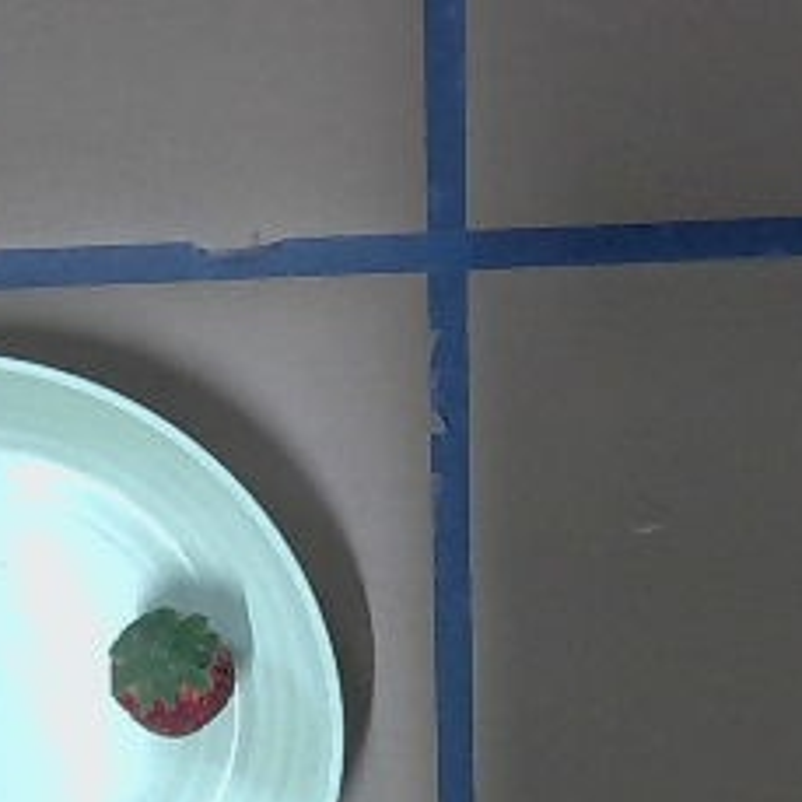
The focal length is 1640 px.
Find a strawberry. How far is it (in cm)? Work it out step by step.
Pixel: (166, 660)
Endpoints: (128, 627), (215, 714)
Size in pixels = sqrt((215 - 128)**2 + (714 - 627)**2) = 123 px
Physical size ~ 3.1 cm
Distance = focal length * physical size / size in pixels = 1640 * 3.1 / 123 = 41.3 cm
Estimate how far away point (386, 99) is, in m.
0.398
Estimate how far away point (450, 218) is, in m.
0.404
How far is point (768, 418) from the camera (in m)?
0.410
